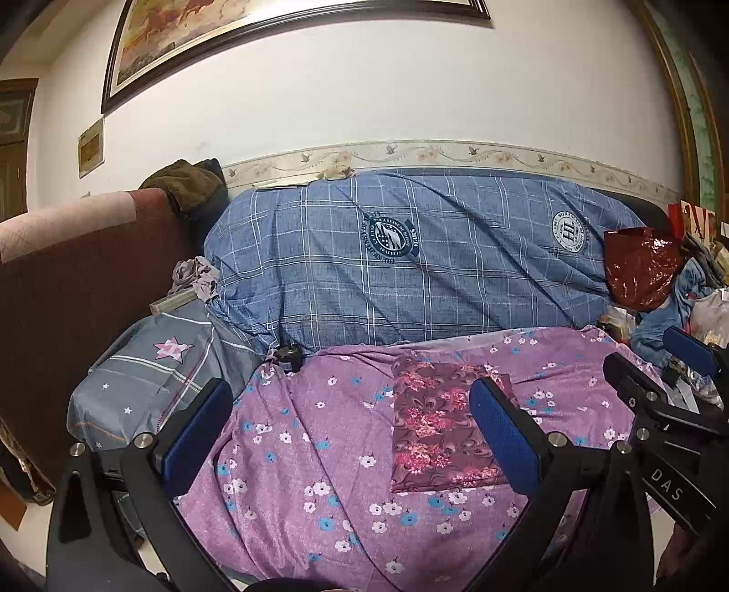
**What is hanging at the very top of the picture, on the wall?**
It is a large picture in a dark frame.

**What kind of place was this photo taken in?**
A room in a home

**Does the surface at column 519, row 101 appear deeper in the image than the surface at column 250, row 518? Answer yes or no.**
Yes

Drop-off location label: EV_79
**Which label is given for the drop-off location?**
The drop-off location label is EV_79.

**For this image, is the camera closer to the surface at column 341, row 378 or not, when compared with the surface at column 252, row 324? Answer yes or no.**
Yes

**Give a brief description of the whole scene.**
A sofa draped in patterned fabric covers stands against a white wall with a decorative border. Bags and clothes are piled at the right, and a brown piece of furniture stands at the left. Black gripper parts with blue pads reach in from the bottom and right edges.

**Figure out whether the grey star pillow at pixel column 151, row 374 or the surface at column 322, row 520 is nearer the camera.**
The surface at column 322, row 520

